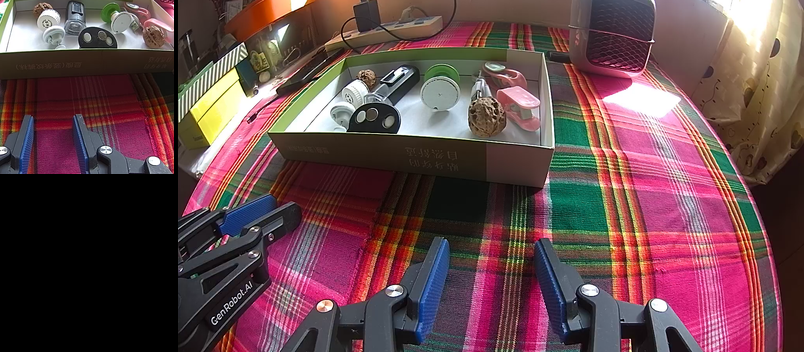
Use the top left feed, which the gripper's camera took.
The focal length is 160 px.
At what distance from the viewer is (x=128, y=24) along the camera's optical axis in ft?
0.694

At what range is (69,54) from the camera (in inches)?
5.27

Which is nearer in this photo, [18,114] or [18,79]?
[18,114]

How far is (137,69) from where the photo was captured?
169mm

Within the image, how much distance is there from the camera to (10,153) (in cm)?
7.2

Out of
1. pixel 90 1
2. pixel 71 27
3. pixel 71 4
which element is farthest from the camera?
pixel 90 1

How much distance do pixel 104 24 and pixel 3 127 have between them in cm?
19.1

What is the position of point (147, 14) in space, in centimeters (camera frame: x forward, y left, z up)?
(23.2, -10.4, 11.4)

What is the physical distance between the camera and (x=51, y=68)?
0.144 m

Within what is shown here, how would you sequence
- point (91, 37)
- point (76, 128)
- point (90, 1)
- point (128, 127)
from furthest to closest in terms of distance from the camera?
1. point (90, 1)
2. point (91, 37)
3. point (128, 127)
4. point (76, 128)

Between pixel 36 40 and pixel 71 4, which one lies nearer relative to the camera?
pixel 36 40

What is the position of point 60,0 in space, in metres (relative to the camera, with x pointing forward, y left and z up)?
(0.227, 0.037, 0.136)

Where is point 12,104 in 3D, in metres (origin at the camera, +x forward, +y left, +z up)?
(0.131, 0.066, -0.016)

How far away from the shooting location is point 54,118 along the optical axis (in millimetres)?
131

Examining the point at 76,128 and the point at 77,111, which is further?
the point at 77,111

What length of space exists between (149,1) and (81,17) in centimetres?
15.6

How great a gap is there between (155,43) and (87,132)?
0.159 m

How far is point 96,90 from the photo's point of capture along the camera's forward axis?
15.5 cm

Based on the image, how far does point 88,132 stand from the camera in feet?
0.327

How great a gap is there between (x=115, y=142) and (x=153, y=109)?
0.175 ft

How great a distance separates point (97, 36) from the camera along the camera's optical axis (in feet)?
0.556

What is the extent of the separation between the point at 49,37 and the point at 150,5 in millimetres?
206

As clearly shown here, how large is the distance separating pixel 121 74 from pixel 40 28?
11.5 centimetres
